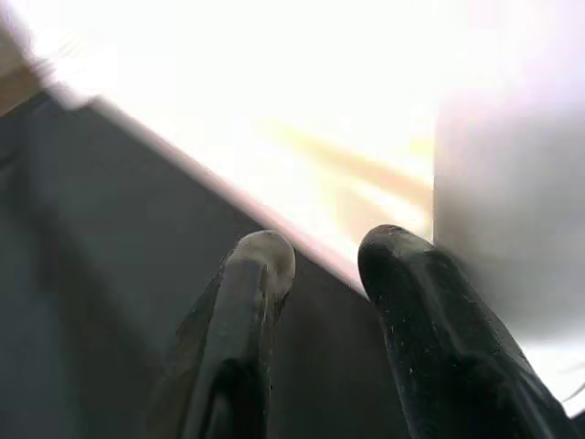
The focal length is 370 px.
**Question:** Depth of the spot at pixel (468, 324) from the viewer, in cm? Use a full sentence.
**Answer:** Seen from the camera, the spot at pixel (468, 324) lies at a depth of 6.0 cm.

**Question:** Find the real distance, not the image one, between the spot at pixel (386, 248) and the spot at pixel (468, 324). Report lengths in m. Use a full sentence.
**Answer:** The real-world distance between the spot at pixel (386, 248) and the spot at pixel (468, 324) is approximately 0.026 m.

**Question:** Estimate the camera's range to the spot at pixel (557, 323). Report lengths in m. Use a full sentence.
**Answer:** The distance between the lens and the spot at pixel (557, 323) is 0.082 m.

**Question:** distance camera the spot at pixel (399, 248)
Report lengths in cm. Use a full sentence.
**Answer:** The spot at pixel (399, 248) sits 7.9 cm from the camera.

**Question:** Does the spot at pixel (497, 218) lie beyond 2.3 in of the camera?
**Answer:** Yes

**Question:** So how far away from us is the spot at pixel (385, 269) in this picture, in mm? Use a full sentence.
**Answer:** The estimated depth of the spot at pixel (385, 269) from the camera is 82 mm.

